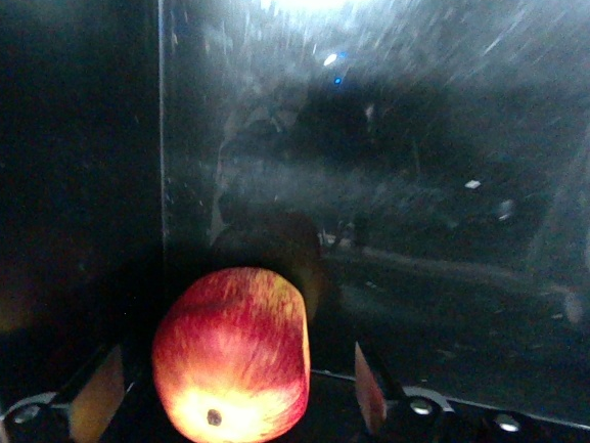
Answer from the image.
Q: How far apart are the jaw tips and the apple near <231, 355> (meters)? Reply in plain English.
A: The apple near <231, 355> sits 0.016 m from the gripper's fingertips.
